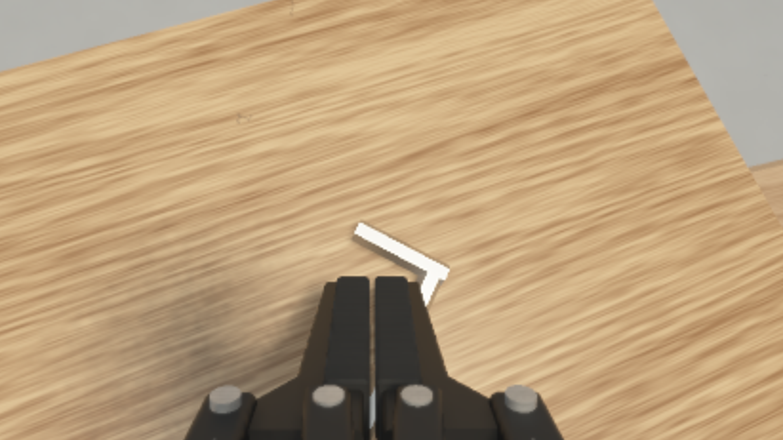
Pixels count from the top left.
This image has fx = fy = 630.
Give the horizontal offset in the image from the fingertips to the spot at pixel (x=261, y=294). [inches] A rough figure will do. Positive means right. -1
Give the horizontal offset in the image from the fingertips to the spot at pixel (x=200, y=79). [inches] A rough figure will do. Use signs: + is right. -2
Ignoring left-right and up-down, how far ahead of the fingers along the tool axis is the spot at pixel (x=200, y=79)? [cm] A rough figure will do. 4
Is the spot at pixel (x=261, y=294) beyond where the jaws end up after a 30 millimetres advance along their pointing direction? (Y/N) N
